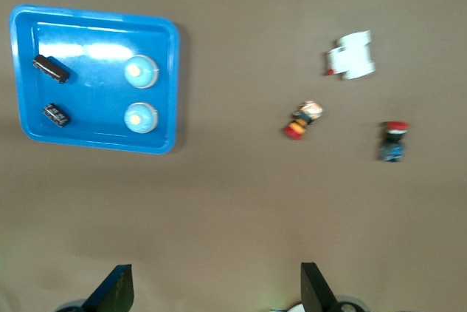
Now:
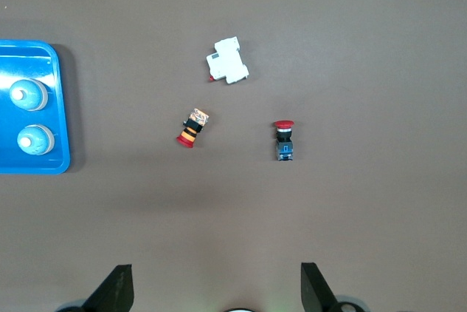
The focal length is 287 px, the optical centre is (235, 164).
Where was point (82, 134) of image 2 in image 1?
[186, 116]
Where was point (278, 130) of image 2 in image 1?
[389, 131]
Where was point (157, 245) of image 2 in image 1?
[243, 232]
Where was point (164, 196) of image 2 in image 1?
[259, 185]
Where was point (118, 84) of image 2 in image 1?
[231, 69]
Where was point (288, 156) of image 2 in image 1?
[396, 158]
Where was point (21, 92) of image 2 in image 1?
[139, 68]
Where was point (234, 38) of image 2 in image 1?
[366, 32]
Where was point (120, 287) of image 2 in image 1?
on the gripper
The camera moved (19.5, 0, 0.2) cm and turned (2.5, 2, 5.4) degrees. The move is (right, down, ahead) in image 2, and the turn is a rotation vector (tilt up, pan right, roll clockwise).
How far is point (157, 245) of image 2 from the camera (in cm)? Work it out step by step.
Same point in image 1: (243, 232)
Lens distortion: small
With the camera's turn undone = (243, 232) rotated by (-2.5, -2, -5.4) degrees = (240, 245)
Parallax in x = 240 - 157 = 83 px
Pixels from centre = 240 - 235 = 5 px
Depth = (focal length * move right - pixels from centre * move ahead) / parallax = (287 * 19.5 - 5 * 0.2) / 83 = (5596.5 - 1) / 83 = 5595.5 / 83 = 67.4 cm
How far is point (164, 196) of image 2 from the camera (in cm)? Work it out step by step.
Same point in image 1: (259, 185)
Lens distortion: small
With the camera's turn undone = (259, 185) rotated by (-2.5, -2, -5.4) degrees = (251, 196)
Parallax in x = 251 - 164 = 87 px
Pixels from centre = 251 - 235 = 16 px
Depth = (focal length * move right - pixels from centre * move ahead) / parallax = (287 * 19.5 - 16 * 0.2) / 87 = (5596.5 - 3.2) / 87 = 5593.3 / 87 = 64.3 cm
